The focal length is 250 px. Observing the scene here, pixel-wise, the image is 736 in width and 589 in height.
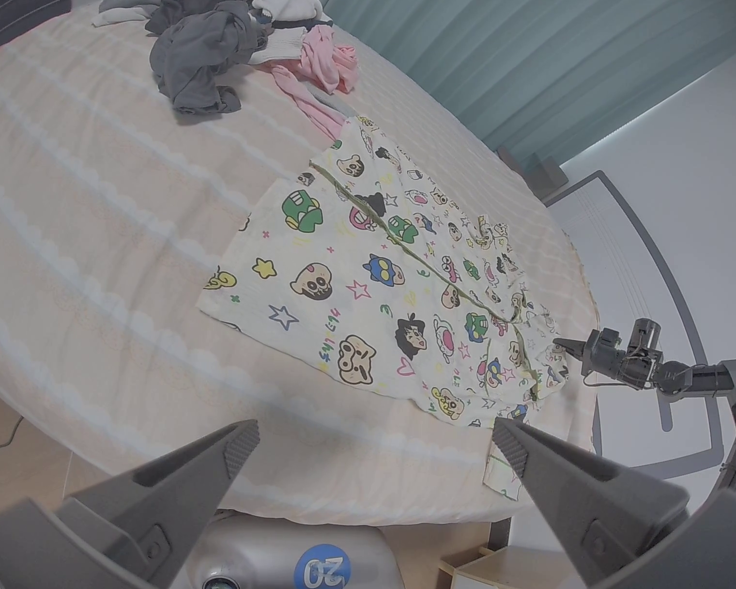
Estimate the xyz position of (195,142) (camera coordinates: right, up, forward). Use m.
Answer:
(-0.199, 0.175, 0.227)

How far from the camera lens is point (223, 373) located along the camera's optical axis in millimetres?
171

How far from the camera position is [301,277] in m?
0.241

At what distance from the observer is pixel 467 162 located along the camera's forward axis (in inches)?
29.89

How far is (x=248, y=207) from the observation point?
238 mm

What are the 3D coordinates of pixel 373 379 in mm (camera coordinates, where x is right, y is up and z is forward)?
(5, -83, 236)

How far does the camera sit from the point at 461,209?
1.775 ft

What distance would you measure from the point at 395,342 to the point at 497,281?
0.333 metres

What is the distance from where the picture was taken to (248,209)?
23.6 cm

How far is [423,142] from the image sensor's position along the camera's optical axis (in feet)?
1.964

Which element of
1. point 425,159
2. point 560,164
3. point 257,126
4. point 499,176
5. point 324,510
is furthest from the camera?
point 560,164

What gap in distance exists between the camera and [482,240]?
1.692ft

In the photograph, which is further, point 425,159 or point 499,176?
point 499,176

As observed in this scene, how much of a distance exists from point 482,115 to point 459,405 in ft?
5.364

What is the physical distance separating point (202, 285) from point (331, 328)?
121 mm

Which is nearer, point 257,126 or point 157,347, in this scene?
point 157,347

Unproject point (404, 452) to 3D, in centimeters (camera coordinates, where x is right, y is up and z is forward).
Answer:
(3.7, -16.4, 23.1)

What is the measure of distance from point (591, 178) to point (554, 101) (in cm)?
51.4

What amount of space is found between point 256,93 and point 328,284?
1.136 feet

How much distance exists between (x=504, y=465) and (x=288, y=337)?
33.4 cm

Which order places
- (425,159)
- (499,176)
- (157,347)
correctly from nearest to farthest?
(157,347) → (425,159) → (499,176)

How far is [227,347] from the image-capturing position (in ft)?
0.590

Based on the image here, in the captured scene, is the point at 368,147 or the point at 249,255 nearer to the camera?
the point at 249,255
